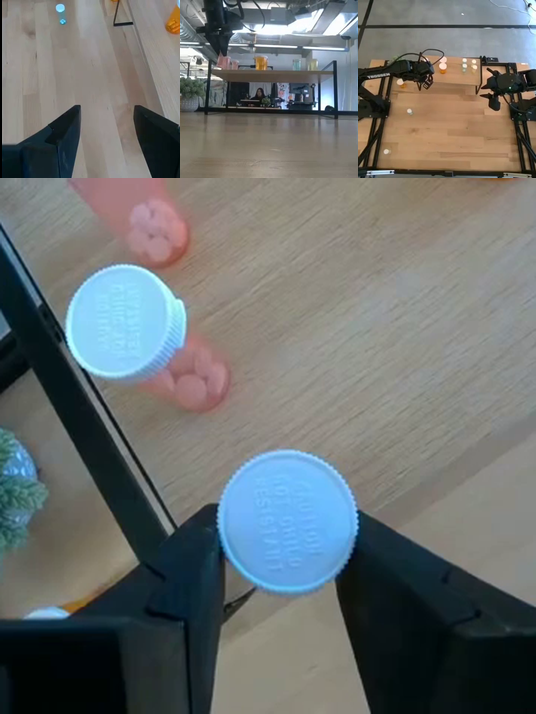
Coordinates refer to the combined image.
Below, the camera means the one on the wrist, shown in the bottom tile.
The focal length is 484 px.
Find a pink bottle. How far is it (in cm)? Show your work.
Pixel: (130, 323)
Endpoints: (114, 379), (185, 308)
Apparent size = √((185 − 114)² + (379 − 308)²) = 100 px
True size ≈ 2.4 cm
Distance = focal length × true size ÷ apparent size = 484 × 2.4 ÷ 100 = 11.6 cm
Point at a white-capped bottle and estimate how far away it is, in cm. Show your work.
Pixel: (288, 519)
Endpoints: (288, 450), (288, 593)
Apparent size = 593 − 450 = 143 px
True size ≈ 2.7 cm
Distance = focal length × true size ÷ apparent size = 484 × 2.7 ÷ 143 = 9.1 cm
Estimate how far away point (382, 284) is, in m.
0.158
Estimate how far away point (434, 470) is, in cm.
14.9
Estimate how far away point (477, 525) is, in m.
0.276
